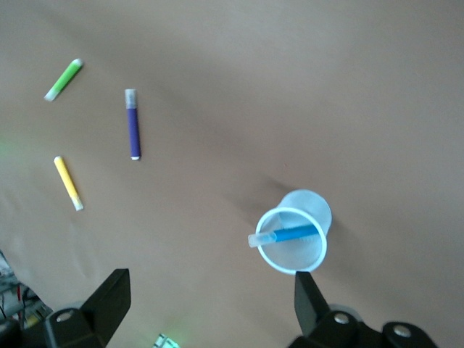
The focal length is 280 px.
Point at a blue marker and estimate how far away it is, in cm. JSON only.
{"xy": [131, 93], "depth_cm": 52.0}
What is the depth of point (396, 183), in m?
0.370
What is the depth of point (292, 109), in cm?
40.8
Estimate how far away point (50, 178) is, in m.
0.689
